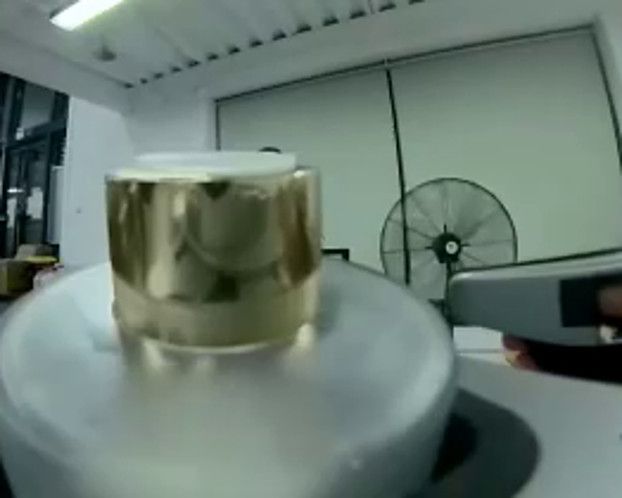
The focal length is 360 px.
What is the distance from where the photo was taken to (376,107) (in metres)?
2.979

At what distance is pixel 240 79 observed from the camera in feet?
10.032

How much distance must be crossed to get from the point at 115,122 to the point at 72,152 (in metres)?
0.859

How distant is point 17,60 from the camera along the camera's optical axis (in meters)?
2.113

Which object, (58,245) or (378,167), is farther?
(58,245)

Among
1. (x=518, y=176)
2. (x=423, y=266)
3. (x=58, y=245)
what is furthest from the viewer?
(x=58, y=245)

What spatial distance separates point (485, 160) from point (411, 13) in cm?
129.4

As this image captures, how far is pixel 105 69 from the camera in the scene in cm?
291.8

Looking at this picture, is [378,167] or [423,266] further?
[378,167]

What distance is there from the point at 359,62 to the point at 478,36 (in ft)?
3.216

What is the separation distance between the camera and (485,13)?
242.2cm

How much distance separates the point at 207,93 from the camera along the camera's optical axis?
10.622 feet

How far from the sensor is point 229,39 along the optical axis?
2770 millimetres

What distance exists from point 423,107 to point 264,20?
1.502 meters

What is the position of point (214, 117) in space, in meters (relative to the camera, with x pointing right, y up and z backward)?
(-0.947, 1.346, -3.401)

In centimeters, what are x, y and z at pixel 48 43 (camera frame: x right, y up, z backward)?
(-223.1, 177.2, -221.0)

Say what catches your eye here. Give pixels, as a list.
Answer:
- frosted glass container (212, 425)
- gold cap (212, 259)

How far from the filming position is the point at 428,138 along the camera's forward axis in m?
2.881
